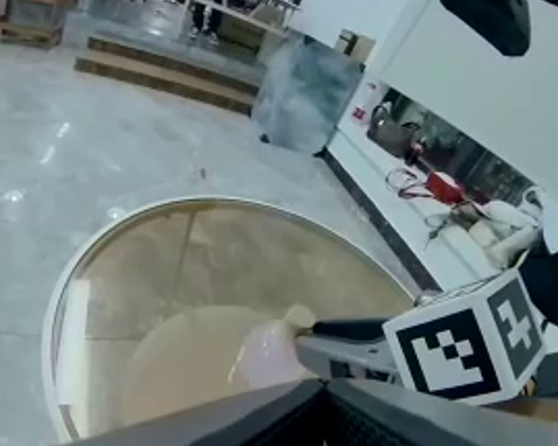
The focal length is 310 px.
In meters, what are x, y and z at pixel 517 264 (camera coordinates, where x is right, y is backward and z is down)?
(0.946, -1.030, 0.166)

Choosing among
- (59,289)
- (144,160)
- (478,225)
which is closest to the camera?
(59,289)

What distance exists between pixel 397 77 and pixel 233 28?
244.0cm

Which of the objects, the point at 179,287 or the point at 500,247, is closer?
the point at 179,287

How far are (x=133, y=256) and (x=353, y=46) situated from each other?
2.343 m

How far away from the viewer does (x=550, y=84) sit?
112.8 centimetres

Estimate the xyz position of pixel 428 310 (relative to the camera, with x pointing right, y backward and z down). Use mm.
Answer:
(87, -166, 52)

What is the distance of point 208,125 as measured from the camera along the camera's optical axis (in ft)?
6.738

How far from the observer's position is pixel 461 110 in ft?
5.169

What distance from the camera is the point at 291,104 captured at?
208.5cm

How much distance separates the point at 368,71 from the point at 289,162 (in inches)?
35.15

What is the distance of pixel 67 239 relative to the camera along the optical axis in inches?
35.41

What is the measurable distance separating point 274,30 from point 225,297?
125.54 inches

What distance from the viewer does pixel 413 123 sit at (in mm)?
1891

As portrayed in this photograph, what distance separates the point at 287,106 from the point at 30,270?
5.857ft

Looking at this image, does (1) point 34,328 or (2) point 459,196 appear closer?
(1) point 34,328

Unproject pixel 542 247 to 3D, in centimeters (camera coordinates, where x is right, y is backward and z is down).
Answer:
(100.7, -95.5, 9.4)

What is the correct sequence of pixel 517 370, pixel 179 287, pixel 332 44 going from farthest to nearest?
pixel 332 44 → pixel 179 287 → pixel 517 370

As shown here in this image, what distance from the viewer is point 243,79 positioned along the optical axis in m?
2.693

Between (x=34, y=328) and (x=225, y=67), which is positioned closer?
(x=34, y=328)

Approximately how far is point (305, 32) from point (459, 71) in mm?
1869

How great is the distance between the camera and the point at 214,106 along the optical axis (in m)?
2.388

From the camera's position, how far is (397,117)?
7.078 feet
